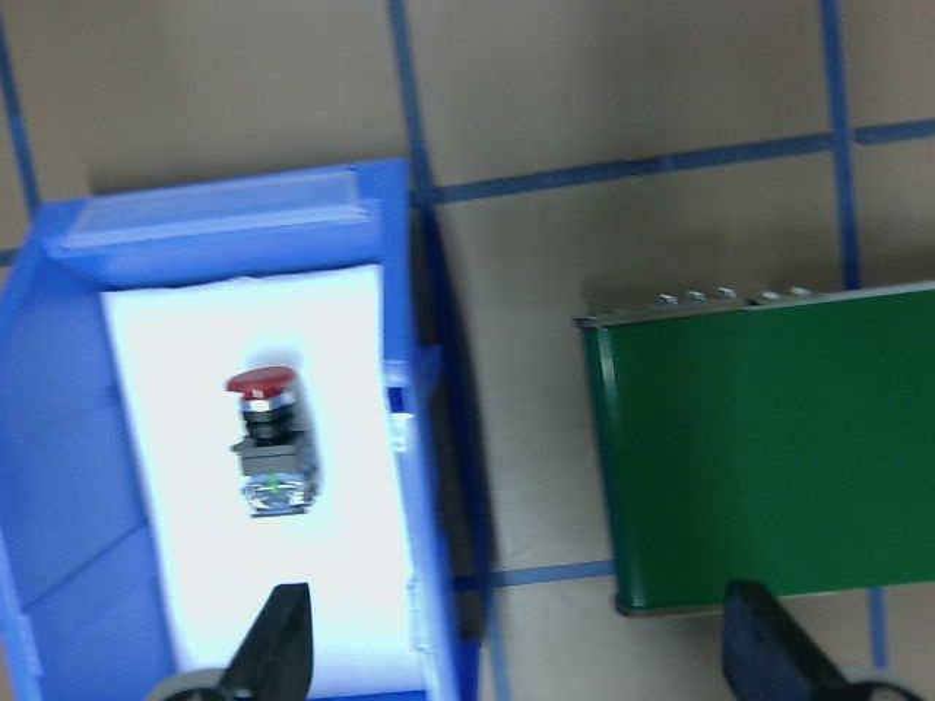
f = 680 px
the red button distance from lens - 14.1 inches
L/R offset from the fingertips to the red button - left 4.8 inches
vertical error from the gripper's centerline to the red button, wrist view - up 0.7 inches
